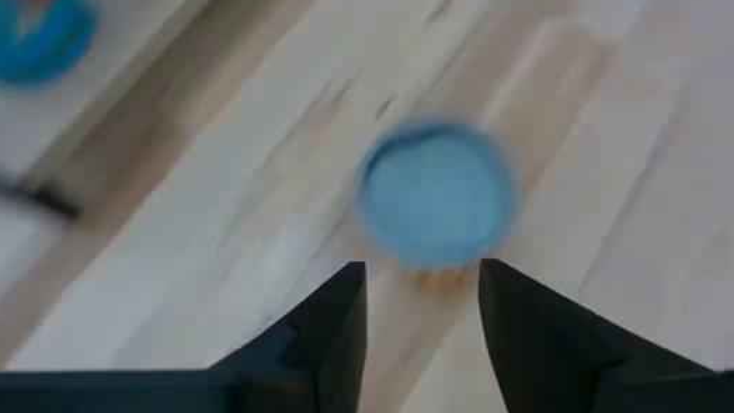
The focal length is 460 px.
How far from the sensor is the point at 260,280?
0.238 m

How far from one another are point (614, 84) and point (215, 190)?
23.5cm

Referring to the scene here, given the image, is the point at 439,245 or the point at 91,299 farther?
the point at 91,299

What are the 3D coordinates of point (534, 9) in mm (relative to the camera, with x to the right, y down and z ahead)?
(104, -123, 277)

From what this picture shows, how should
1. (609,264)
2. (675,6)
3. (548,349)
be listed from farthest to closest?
(675,6) → (609,264) → (548,349)

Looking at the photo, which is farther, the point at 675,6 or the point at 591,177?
the point at 675,6

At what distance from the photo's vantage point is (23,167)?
0.711 ft

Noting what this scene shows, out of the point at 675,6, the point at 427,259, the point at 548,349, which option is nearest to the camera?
the point at 548,349

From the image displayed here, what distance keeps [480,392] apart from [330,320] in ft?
0.540

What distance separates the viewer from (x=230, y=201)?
0.253 m

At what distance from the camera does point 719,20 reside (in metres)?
0.263

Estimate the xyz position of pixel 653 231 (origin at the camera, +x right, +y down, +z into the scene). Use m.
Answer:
(0.147, 0.013, 0.227)

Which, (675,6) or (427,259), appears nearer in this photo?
(427,259)

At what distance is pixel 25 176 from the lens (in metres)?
0.217

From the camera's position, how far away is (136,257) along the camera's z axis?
0.248 metres

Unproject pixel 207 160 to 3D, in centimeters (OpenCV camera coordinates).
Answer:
(-9.1, -2.6, 26.2)

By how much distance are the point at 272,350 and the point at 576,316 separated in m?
0.048

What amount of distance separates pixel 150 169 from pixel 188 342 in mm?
101

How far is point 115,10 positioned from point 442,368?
0.823 ft

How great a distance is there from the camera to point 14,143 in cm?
22.1

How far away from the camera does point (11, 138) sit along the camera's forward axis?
0.731 feet

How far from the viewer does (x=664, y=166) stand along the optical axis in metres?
0.238

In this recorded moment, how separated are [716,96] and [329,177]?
0.733 feet
